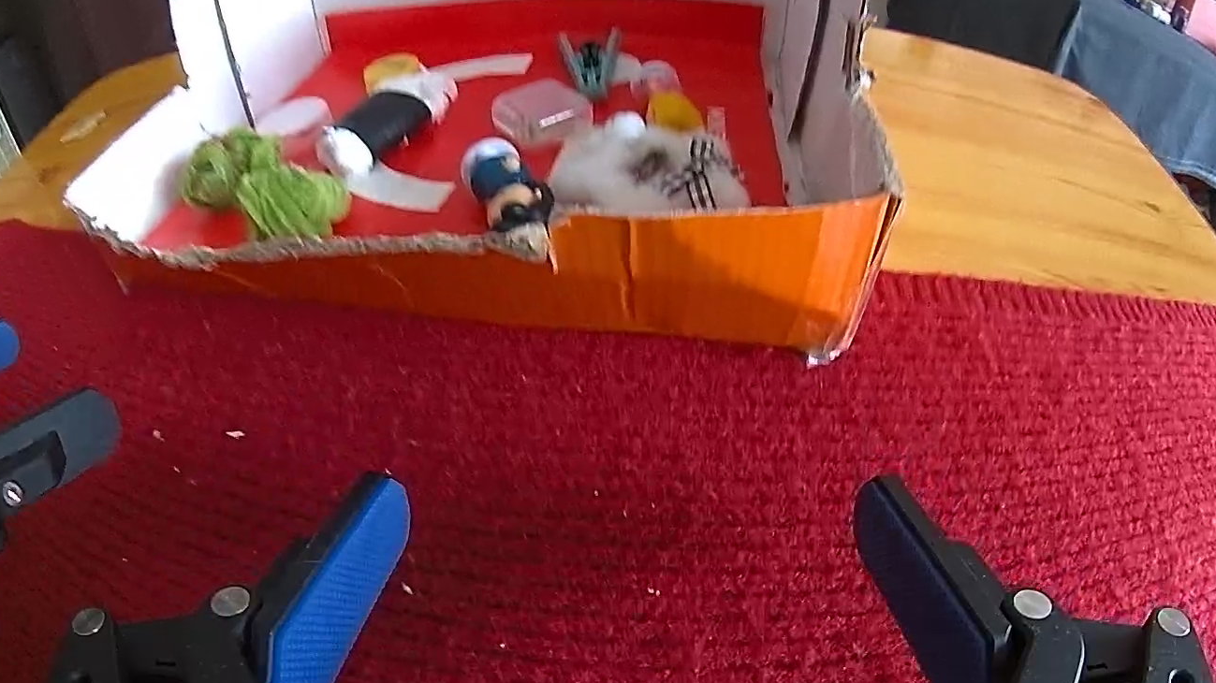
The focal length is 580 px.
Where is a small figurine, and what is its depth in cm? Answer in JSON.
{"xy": [515, 201], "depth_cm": 15.7}
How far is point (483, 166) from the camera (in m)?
0.176
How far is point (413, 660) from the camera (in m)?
0.101
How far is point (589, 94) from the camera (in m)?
0.238
